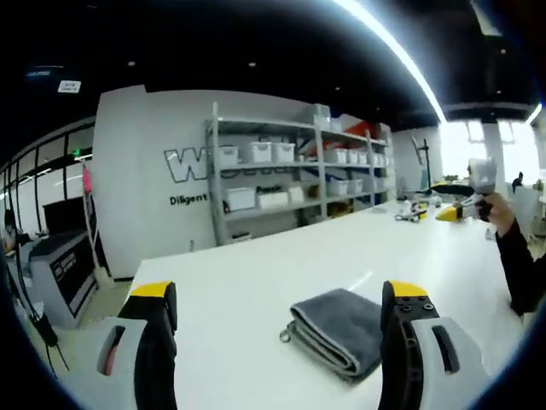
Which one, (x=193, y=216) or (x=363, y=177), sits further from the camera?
(x=363, y=177)

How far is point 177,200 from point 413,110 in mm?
5593

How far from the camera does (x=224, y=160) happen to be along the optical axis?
6.690ft

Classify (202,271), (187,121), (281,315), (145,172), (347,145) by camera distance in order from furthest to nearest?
1. (347,145)
2. (187,121)
3. (145,172)
4. (202,271)
5. (281,315)

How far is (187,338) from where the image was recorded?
272 millimetres

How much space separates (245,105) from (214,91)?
559 millimetres

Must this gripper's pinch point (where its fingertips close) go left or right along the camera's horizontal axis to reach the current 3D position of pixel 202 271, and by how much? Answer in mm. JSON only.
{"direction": "left", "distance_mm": 272}

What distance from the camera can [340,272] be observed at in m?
0.533

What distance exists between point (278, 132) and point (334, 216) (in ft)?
5.569

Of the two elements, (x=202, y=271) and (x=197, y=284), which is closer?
(x=197, y=284)

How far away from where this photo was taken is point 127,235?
175.6 cm

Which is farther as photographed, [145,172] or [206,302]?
[145,172]

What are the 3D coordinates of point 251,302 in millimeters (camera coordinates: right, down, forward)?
(-65, 257, 420)

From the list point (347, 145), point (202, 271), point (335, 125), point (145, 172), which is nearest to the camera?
point (202, 271)

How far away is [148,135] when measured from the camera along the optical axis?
187.2cm

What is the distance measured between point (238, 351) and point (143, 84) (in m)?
2.928

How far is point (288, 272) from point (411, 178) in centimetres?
580.8

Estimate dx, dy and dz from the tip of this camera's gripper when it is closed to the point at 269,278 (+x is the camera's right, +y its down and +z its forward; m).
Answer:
(-0.020, 0.185, 0.422)

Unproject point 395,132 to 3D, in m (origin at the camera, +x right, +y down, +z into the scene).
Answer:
(3.968, -2.376, 4.723)

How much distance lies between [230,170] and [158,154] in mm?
1087

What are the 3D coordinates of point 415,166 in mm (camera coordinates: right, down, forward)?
(4323, -1161, 4325)

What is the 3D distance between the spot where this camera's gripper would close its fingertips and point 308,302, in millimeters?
248

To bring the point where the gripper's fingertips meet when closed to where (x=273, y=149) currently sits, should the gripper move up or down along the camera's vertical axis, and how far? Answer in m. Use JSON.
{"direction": "up", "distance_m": 0.735}

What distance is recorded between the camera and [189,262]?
67.7cm

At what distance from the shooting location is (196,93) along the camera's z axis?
7.108ft

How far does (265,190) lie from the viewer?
2864mm

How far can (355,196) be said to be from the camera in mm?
3075
